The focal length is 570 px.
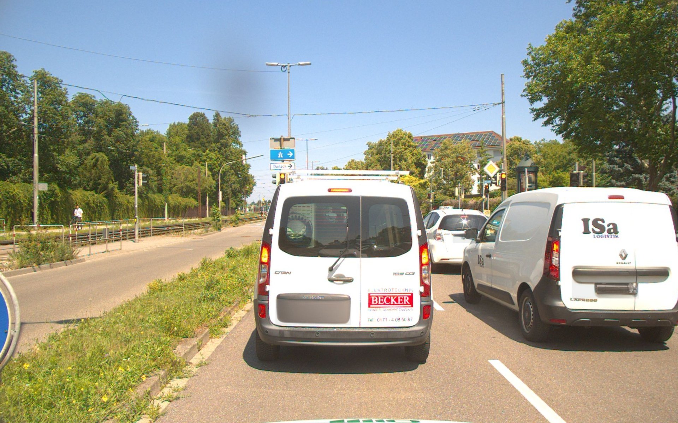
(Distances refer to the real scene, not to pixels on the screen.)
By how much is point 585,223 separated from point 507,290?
1690 millimetres

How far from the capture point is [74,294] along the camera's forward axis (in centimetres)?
1055

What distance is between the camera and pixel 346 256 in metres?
5.23

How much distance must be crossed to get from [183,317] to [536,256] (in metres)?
4.10

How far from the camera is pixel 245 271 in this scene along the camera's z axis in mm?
11283

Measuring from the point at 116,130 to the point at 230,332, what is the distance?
208 ft

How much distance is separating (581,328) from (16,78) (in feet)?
154

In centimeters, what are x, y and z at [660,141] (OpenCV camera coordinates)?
(2188, -441, 3950)

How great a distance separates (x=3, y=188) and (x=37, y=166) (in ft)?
14.1

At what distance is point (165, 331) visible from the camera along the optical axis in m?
5.92

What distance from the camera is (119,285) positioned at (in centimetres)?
1170

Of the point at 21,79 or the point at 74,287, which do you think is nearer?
the point at 74,287

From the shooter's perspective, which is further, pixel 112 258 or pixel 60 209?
pixel 60 209

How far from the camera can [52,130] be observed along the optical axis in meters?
44.8

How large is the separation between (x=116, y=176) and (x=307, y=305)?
70021mm

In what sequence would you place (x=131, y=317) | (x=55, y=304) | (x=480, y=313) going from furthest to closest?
(x=55, y=304) > (x=480, y=313) > (x=131, y=317)

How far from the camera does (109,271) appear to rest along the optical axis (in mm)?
14497

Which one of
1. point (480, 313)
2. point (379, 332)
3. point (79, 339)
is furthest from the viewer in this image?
point (480, 313)

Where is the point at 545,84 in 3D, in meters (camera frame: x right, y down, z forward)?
(14.47, -8.50, 41.08)

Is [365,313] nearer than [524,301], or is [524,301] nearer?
[365,313]

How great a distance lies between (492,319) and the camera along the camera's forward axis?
7955 millimetres

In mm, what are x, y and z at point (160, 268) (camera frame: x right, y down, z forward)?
(-4929, 1530, 15269)

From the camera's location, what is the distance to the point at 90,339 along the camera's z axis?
18.7 ft
